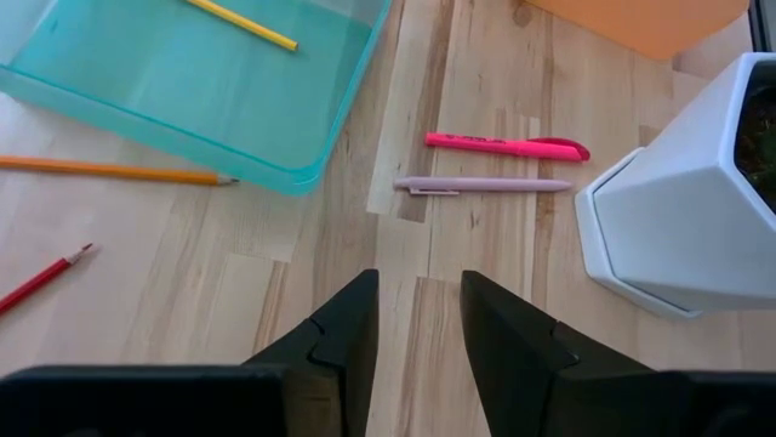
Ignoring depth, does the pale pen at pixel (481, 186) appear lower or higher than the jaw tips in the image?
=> higher
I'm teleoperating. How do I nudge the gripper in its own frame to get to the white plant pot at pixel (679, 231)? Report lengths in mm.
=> right by 149 mm, down by 23 mm and forward by 104 mm
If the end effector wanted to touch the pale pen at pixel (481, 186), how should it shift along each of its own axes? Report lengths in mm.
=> right by 60 mm, down by 23 mm and forward by 201 mm
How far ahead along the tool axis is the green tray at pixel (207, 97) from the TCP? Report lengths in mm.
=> about 212 mm
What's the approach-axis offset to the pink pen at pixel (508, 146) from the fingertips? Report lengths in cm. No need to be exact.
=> about 22 cm
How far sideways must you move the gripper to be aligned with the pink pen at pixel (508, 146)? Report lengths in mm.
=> right by 83 mm
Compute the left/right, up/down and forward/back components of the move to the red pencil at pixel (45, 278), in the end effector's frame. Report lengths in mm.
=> left by 228 mm, down by 62 mm and forward by 120 mm
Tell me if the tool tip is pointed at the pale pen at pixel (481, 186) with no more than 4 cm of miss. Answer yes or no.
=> no
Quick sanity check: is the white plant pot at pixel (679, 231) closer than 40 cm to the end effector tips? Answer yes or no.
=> yes
